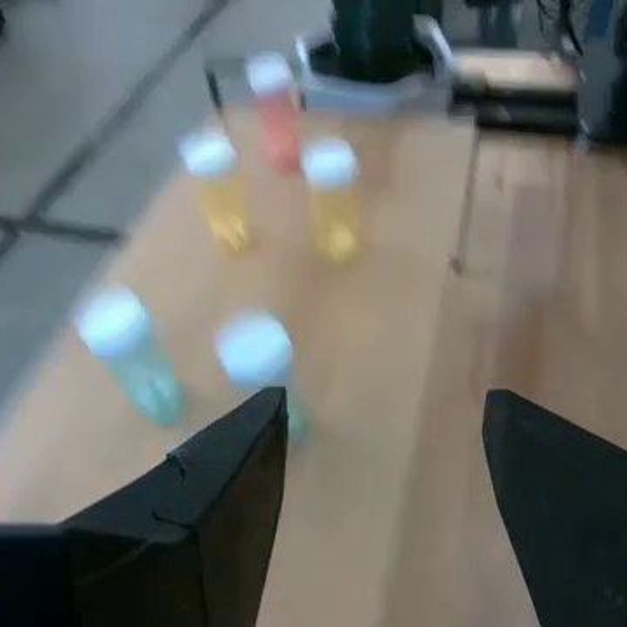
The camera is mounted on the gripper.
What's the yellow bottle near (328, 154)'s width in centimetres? About 2.3cm
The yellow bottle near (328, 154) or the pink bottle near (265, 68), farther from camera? The pink bottle
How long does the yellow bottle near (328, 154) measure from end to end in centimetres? About 6.7cm
